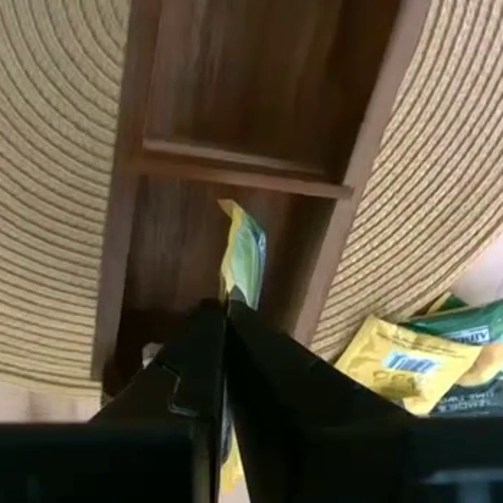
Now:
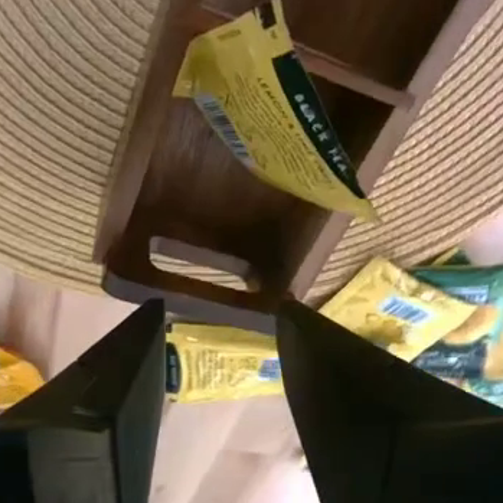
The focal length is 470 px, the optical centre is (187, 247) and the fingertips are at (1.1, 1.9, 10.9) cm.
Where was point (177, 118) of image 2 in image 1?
[150, 230]
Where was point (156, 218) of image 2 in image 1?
[144, 322]
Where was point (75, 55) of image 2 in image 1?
[50, 193]
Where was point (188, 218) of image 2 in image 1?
[177, 318]
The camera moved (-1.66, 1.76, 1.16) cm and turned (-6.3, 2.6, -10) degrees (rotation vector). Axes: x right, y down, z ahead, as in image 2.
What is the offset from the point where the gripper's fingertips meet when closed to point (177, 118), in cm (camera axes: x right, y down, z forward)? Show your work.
Same point in image 1: (150, 230)
Lens distortion: small
With the camera's turn undone = (150, 230) rotated by (6.3, -2.6, 10) degrees = (136, 170)
Shift in y = 170 - 118 = 52 px
Pixels from centre = 170 - 247 = -77 px
Depth = (focal length × move down - pixels from centre × move ahead) / shift = (470 × 1.76 - (-77) × 1.16) / 52 = (827.2 - (-89.32)) / 52 = 916.52 / 52 = 17.6 cm
Right of the camera = (x - centre x) × depth / focal length = (177 - 187) × 17.6 / 470 = -0.4 cm
Down from the camera = (y - centre y) × depth / focal length = (118 - 247) × 17.6 / 470 = -4.8 cm
From the fingertips = (right, down, depth) - fingertips = (-0.4, -4.8, 17.6) - (1.1, 1.9, 10.9) = (-1.5, -6.7, 6.7) cm
Would the fingertips close on that exact spot? no
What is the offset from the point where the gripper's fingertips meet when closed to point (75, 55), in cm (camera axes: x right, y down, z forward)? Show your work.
Same point in image 1: (50, 193)
Lens distortion: small
With the camera's turn undone = (50, 193) rotated by (6.3, -2.6, 10) degrees = (40, 113)
Shift in y = 113 - 55 = 58 px
Pixels from centre = 113 - 247 = -134 px
Depth = (focal length × move down - pixels from centre × move ahead) / shift = (470 × 1.76 - (-134) × 1.16) / 58 = (827.2 - (-155.44)) / 58 = 982.64 / 58 = 16.9 cm
Right of the camera = (x - centre x) × depth / focal length = (75 - 187) × 16.9 / 470 = -4.0 cm
Down from the camera = (y - centre y) × depth / focal length = (55 - 247) × 16.9 / 470 = -6.9 cm
From the fingertips = (right, down, depth) - fingertips = (-4.0, -6.9, 16.9) - (1.1, 1.9, 10.9) = (-5.1, -8.8, 6.0) cm
Would the fingertips close on that exact spot? no
